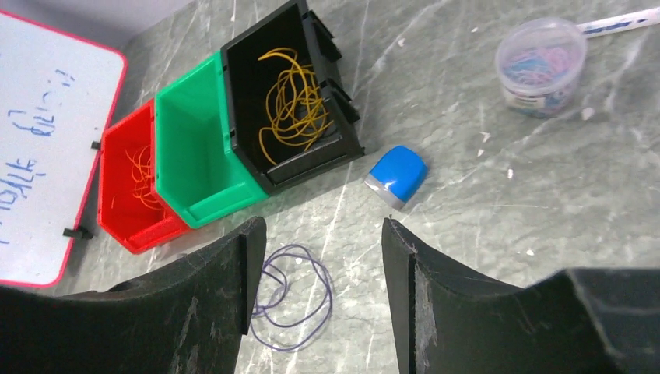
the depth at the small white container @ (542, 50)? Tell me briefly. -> I'd say 25.6 cm.
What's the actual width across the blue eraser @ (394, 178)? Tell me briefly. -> Something like 5.2 cm.
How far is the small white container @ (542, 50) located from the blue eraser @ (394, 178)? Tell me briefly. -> Approximately 15.4 cm.
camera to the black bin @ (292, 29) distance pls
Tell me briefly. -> It's about 38.6 cm away.
